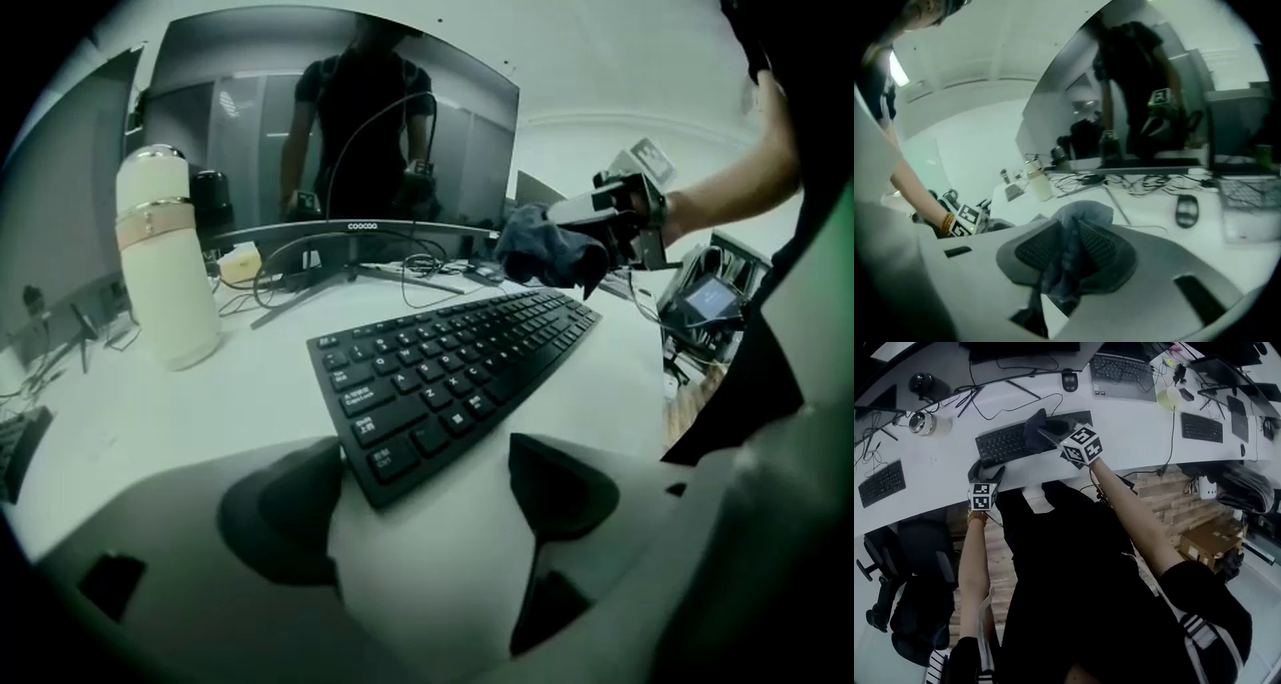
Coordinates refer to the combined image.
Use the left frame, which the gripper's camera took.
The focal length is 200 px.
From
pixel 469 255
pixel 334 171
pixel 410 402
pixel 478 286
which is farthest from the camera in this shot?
pixel 469 255

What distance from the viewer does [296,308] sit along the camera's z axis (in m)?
0.26

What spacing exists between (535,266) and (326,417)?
25.3 cm

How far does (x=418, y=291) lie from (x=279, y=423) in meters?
0.29

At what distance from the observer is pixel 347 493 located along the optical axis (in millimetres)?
82

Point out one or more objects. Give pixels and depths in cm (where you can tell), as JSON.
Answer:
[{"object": "white flask", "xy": [162, 261]}, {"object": "curved monitor", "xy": [335, 121]}, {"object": "keyboard", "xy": [454, 367], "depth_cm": 13.4}]

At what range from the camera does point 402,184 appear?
0.878ft

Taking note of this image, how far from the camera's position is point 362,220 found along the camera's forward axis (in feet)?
0.87

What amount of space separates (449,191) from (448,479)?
40.7 cm

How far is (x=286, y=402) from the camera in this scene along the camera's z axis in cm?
12.6

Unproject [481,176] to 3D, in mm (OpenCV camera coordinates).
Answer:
(106, -323, 327)

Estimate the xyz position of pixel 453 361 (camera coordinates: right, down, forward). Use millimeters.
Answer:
(17, 15, 137)

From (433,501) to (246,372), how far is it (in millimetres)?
183

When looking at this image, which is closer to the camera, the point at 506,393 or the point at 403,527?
the point at 403,527

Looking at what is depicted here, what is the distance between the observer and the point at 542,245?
184 millimetres

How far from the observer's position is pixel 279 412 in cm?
11.8

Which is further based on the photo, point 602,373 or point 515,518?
point 602,373

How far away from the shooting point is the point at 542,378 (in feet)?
0.50
